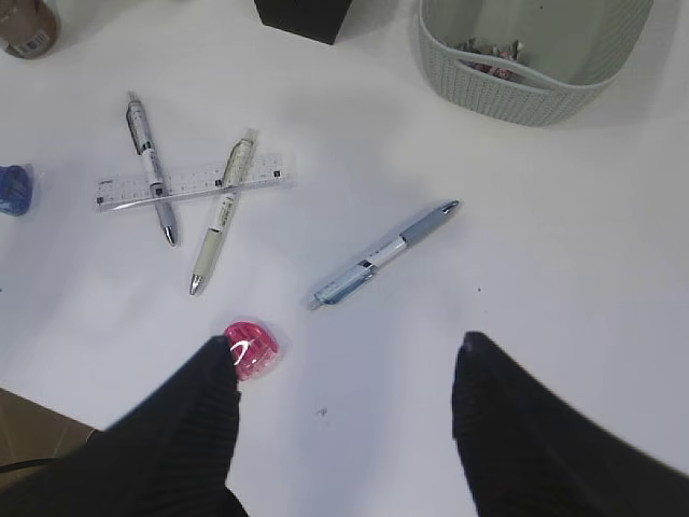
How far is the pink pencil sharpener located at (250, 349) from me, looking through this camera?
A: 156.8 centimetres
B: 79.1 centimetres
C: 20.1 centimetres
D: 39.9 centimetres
D
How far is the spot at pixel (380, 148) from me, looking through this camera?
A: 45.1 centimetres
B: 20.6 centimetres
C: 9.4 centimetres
A
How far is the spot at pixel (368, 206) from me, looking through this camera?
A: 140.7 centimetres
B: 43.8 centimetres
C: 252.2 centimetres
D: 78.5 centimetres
B
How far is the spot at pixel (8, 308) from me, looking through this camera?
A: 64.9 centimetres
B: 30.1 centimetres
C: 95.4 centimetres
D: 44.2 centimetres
D
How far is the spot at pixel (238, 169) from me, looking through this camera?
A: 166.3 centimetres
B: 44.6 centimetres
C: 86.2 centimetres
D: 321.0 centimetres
B
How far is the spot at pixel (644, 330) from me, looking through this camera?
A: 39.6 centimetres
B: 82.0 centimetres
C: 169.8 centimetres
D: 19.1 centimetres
A
